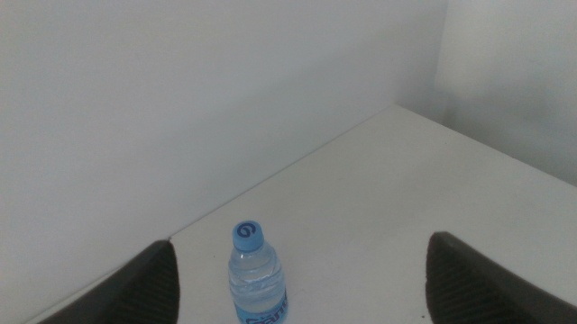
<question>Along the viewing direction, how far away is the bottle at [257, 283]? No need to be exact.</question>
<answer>43 centimetres from the camera.</answer>
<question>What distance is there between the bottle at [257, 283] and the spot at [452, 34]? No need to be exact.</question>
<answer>Around 69 centimetres.</answer>
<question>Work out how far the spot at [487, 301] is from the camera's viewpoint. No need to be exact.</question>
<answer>I'd estimate 9 centimetres.</answer>
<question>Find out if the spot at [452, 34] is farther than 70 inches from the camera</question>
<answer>no</answer>
